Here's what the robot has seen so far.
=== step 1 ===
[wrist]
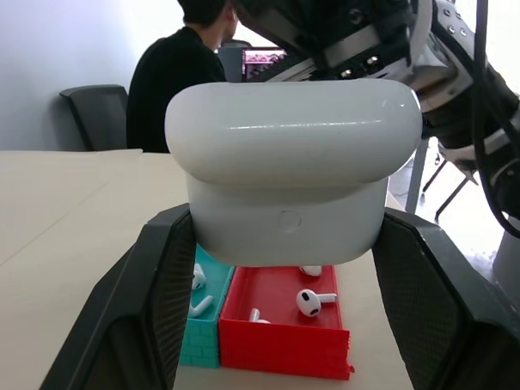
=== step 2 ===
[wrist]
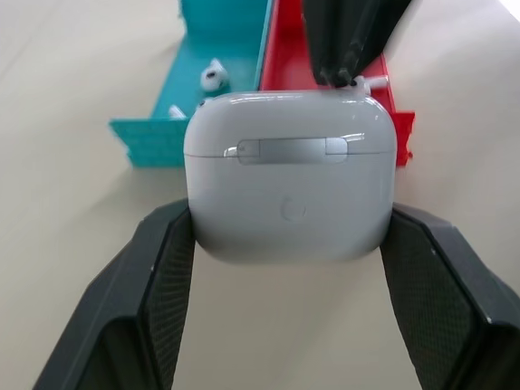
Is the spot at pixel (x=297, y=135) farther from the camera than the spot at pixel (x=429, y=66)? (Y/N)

N.

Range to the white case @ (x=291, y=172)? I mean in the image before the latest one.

7.4 centimeters from the camera.

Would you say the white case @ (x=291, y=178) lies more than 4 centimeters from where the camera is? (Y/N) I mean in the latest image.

Y.

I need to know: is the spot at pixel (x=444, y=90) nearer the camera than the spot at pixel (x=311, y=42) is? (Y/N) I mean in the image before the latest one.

N.

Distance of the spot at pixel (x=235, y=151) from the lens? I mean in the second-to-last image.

About 7.2 centimeters from the camera.

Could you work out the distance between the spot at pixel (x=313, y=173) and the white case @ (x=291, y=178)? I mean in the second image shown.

The distance is about 0.5 centimeters.

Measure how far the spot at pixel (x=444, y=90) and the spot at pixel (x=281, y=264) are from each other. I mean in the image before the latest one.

It's about 18.9 centimeters.

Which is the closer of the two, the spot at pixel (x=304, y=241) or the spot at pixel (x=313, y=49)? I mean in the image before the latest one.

The spot at pixel (x=304, y=241) is in front.

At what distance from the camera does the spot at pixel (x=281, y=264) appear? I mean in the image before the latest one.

Approximately 9.2 centimeters.

